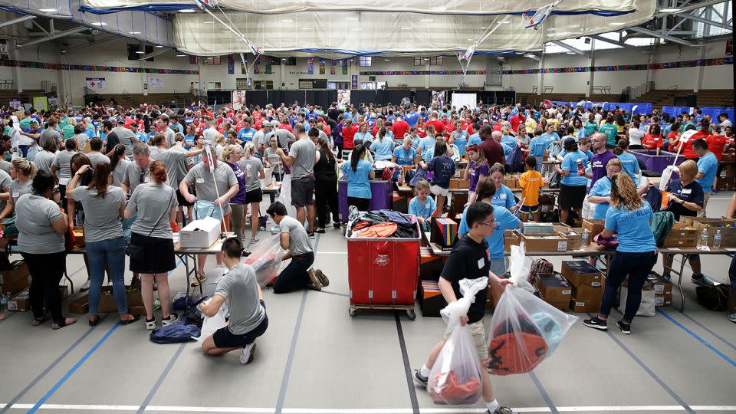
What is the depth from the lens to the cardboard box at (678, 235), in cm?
545.3
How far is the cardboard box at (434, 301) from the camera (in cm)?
540.2
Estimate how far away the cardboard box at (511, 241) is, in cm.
549.6
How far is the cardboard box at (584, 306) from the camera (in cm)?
548.4
